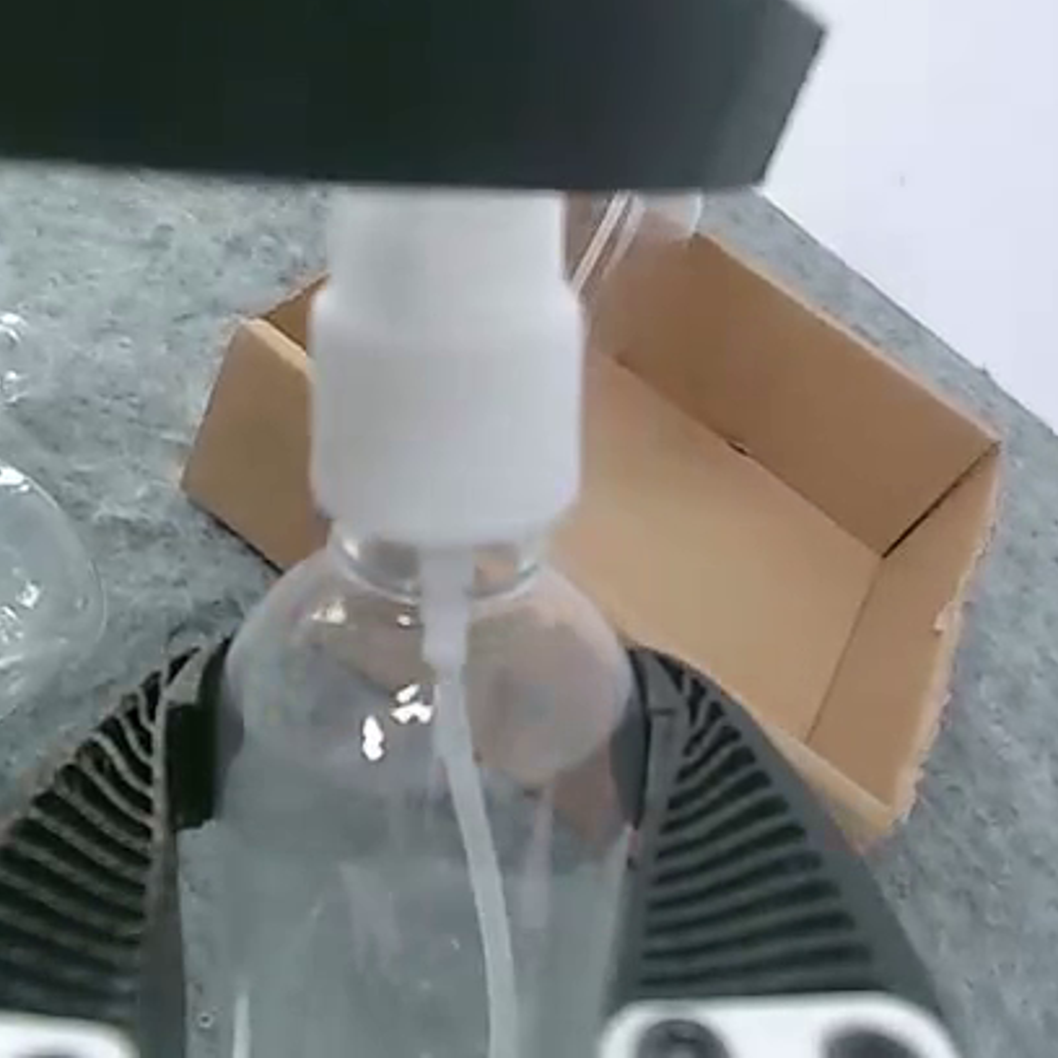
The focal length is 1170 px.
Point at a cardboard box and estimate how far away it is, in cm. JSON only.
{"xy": [779, 527], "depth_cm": 34.7}
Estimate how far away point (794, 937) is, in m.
0.086
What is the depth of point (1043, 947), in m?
0.285
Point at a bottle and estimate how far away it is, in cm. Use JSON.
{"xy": [426, 758], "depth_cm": 10.9}
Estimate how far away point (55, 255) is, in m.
0.311
